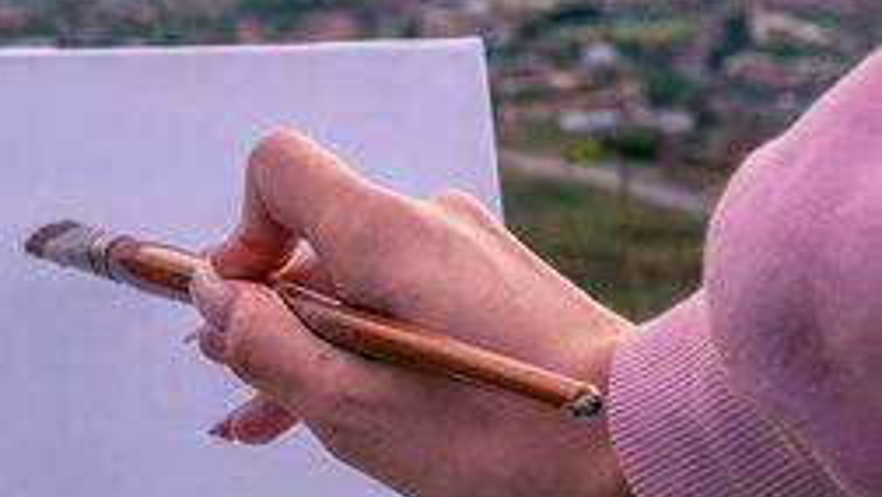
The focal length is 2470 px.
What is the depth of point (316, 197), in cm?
83.4
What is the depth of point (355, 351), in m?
0.809
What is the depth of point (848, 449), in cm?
70.7
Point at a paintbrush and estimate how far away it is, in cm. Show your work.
Position in the image: (313, 313)
Edges: (33, 236), (600, 404)
Apparent span = √((600 − 33)² + (404 − 236)²) = 591 px
Actual span ≈ 19.3 cm
Distance = focal length × actual span / apparent span = 2470 × 19.3 / 591 = 80.7 cm
